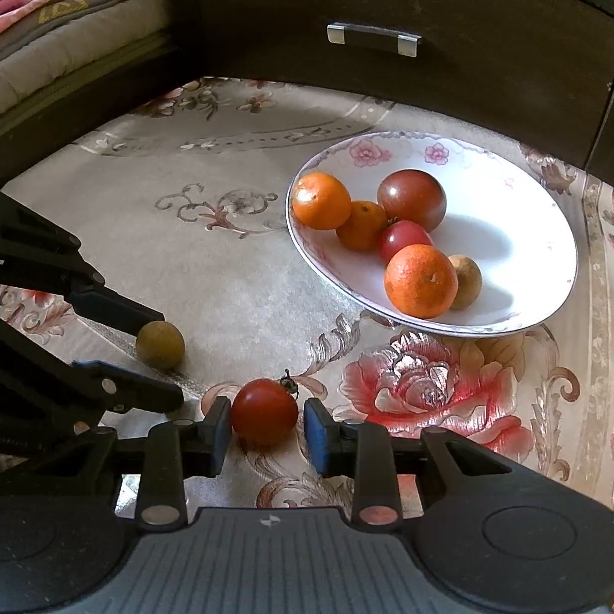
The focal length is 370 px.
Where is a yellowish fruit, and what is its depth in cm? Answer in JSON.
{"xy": [160, 344], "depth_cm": 18.2}
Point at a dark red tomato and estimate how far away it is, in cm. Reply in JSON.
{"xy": [263, 409], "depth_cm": 13.6}
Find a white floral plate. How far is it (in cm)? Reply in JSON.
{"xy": [502, 219], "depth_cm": 21.5}
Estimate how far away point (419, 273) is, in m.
0.156
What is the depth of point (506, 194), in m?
0.217
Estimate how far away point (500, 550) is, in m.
0.042
